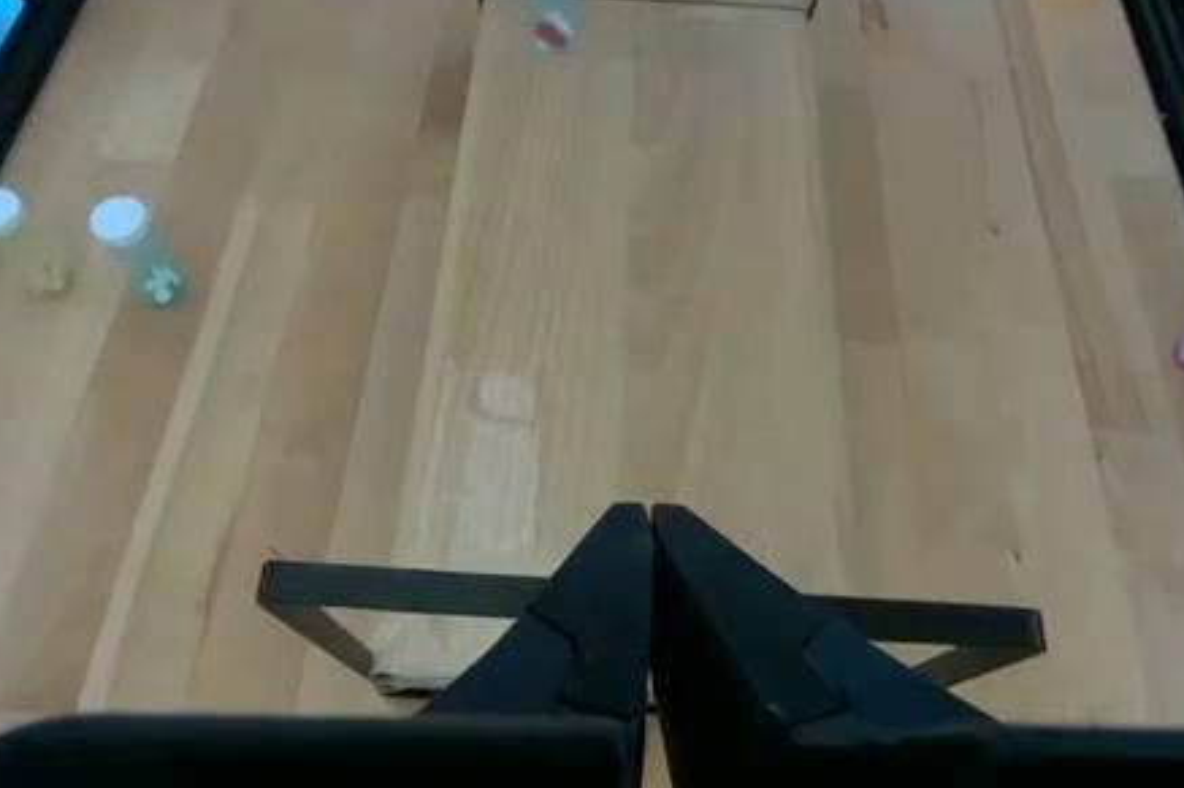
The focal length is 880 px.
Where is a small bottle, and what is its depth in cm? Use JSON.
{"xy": [120, 223], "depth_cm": 41.9}
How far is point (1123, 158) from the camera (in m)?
0.543
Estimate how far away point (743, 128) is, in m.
0.482
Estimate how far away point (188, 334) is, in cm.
46.2
